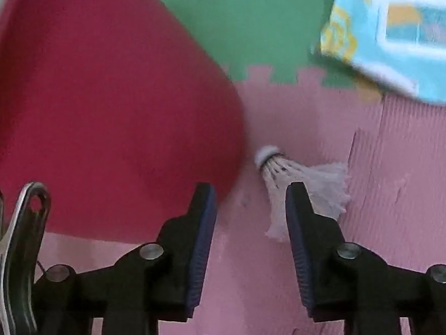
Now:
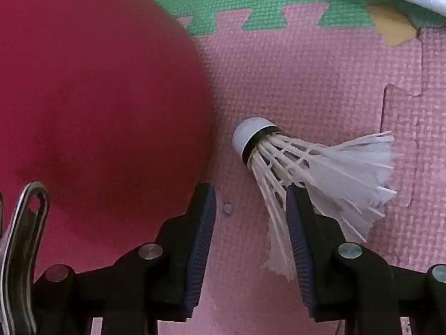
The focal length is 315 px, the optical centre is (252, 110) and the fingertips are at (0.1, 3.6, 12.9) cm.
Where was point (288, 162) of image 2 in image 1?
[285, 176]
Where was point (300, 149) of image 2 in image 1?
[293, 168]
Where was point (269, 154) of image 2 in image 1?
[274, 170]
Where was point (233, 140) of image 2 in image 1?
[254, 158]
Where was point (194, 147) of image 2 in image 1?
[231, 160]
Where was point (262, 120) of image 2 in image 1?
[274, 146]
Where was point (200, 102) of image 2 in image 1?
[233, 129]
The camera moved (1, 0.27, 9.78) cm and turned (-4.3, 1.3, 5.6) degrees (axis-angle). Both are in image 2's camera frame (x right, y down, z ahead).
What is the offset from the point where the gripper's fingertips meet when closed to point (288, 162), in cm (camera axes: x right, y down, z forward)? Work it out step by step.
Same point in image 1: (285, 176)
Lens distortion: too large to triangulate
Depth by eye ≈ 15.5 cm
Right of the camera = (x − centre x) × depth ÷ focal length = (288 − 252) × 15.5 ÷ 315 = 1.8 cm
Down from the camera = (y − centre y) × depth ÷ focal length = (162 − 110) × 15.5 ÷ 315 = 2.6 cm
Offset = (right, down, depth) − fingertips = (1.8, 2.6, 15.5) − (0.1, 3.6, 12.9) = (1.7, -1.0, 2.6) cm
Between the fingers? no
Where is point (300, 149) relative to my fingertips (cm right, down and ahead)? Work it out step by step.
Same point in image 1: (293, 168)
Lens distortion: too large to triangulate
Depth by eye ≈ 15.9 cm
Right of the camera = (x − centre x) × depth ÷ focal length = (300 − 252) × 15.9 ÷ 315 = 2.4 cm
Down from the camera = (y − centre y) × depth ÷ focal length = (149 − 110) × 15.9 ÷ 315 = 2.0 cm
Offset = (right, down, depth) − fingertips = (2.4, 2.0, 15.9) − (0.1, 3.6, 12.9) = (2.3, -1.6, 3.0) cm
Between the fingers? no
